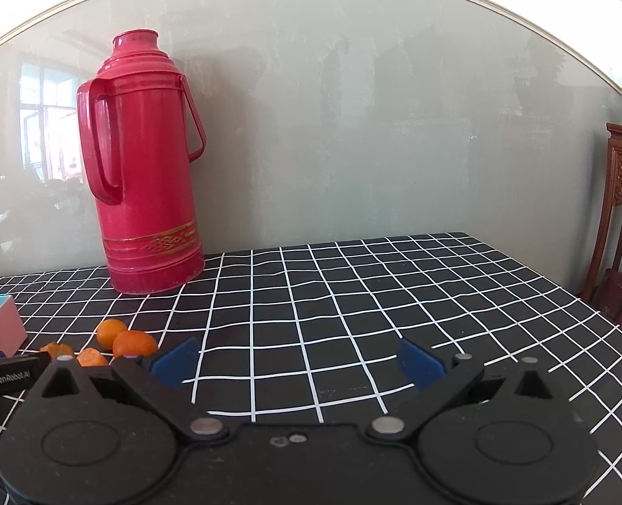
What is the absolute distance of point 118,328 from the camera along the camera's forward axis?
0.24 metres

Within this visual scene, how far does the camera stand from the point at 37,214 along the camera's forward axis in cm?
40.7

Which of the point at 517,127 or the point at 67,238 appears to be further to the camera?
the point at 517,127

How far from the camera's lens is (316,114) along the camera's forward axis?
0.46 metres

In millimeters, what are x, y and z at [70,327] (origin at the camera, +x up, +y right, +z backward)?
(-85, -280, -270)

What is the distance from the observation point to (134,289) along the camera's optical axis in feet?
1.14

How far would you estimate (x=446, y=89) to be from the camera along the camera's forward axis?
482 mm

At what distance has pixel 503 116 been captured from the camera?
51.8cm

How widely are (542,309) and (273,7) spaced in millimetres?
584

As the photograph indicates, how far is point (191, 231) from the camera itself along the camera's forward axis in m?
0.39

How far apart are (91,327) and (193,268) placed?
16.2 cm

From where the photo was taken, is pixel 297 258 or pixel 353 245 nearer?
pixel 297 258

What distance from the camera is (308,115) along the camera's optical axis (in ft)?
1.51

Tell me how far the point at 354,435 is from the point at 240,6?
1.836 feet

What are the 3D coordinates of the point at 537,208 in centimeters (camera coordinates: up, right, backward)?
(11.6, 56.5, -60.9)

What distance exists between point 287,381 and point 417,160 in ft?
1.47

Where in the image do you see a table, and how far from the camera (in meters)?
(347, 307), 0.324 meters

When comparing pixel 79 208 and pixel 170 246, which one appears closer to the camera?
pixel 170 246
